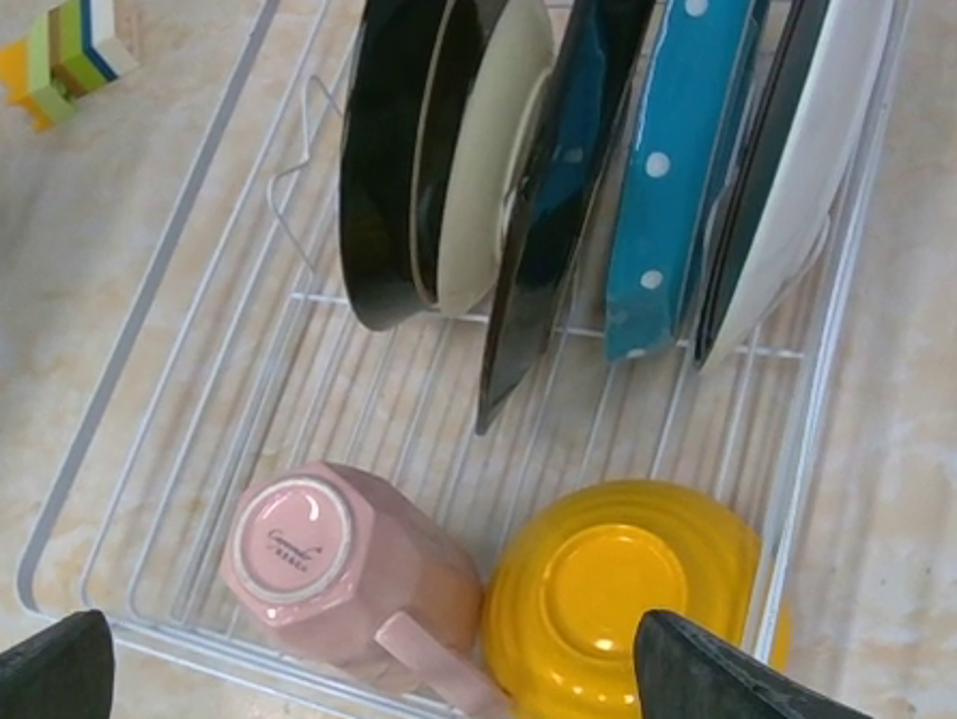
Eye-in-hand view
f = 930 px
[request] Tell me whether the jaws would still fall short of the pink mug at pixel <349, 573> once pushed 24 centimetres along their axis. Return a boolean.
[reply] false
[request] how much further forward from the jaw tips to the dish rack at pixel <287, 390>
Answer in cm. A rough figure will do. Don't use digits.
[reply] thirty-one centimetres
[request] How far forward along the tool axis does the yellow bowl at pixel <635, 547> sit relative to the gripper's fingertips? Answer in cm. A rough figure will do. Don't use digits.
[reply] thirteen centimetres
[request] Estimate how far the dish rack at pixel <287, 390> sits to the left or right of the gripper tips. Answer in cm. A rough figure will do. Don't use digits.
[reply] six centimetres left
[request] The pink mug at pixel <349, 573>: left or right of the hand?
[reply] left
